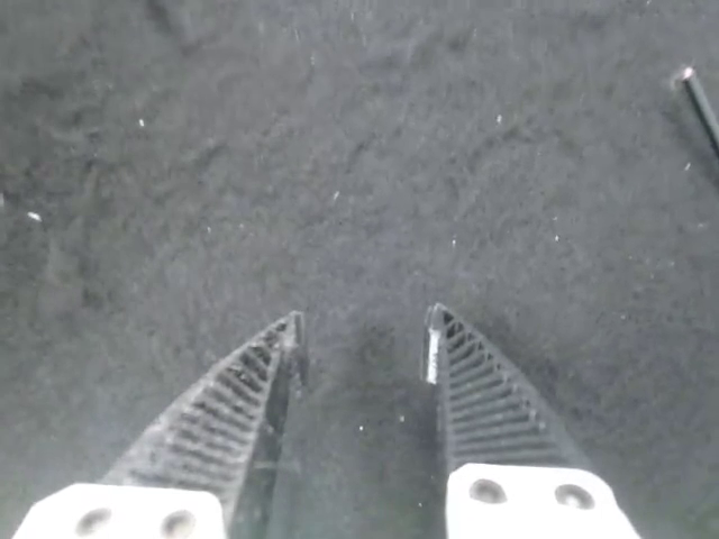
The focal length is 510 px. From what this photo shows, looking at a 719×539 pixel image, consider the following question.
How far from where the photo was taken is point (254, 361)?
11.0cm

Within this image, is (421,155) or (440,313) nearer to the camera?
(440,313)

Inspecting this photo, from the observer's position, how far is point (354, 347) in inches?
5.71

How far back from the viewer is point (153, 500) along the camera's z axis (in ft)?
0.242

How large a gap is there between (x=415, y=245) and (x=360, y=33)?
0.066 m

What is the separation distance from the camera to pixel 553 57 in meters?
0.157

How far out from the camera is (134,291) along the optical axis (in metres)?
0.144

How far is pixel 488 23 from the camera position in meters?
0.157

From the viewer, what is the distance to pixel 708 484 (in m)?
0.145

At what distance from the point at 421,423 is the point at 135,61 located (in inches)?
5.27

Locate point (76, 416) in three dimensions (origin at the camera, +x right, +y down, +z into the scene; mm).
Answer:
(-75, 42, 140)

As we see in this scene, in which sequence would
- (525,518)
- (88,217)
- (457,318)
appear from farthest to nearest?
1. (88,217)
2. (457,318)
3. (525,518)

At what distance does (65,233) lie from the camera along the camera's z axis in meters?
0.145

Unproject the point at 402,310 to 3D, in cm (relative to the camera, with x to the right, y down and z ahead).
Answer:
(1.4, 1.4, 14.7)

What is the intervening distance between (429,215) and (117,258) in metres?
0.090

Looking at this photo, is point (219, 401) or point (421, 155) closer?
point (219, 401)

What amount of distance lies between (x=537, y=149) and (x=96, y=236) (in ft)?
0.430

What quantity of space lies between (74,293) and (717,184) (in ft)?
0.628

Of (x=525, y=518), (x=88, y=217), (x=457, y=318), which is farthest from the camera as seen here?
(x=88, y=217)

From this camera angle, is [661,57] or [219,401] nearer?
[219,401]

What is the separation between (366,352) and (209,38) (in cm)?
10.3

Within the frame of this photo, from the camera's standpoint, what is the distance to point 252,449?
3.42 inches

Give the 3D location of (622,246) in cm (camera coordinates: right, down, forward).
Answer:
(8.0, -0.4, 15.1)
